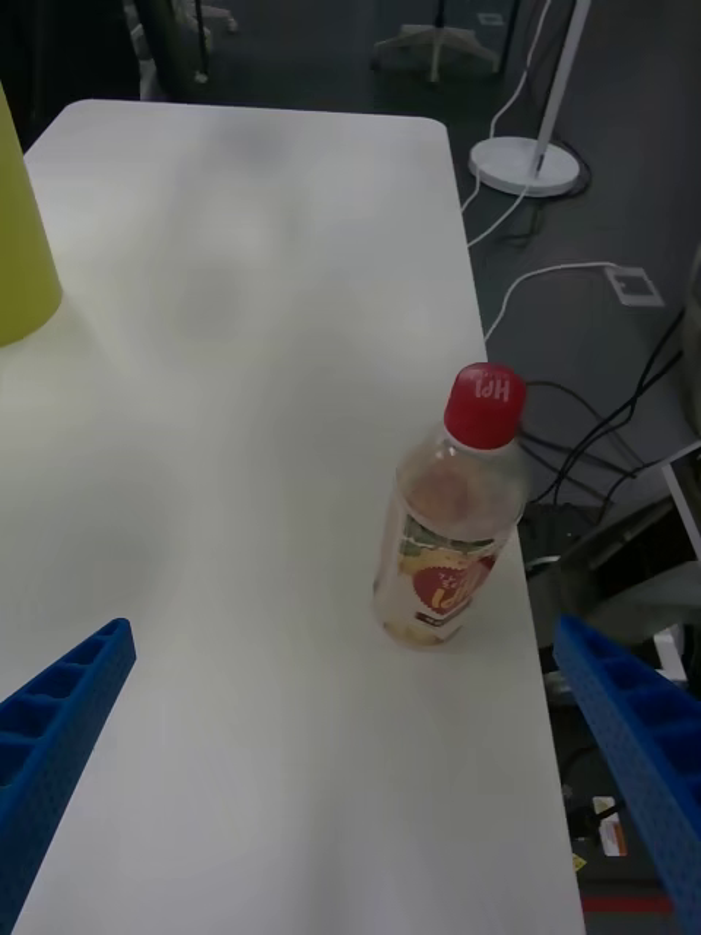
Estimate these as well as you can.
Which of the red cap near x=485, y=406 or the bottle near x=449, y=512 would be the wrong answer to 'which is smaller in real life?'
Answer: the bottle
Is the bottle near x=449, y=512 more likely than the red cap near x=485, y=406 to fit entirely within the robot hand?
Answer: no
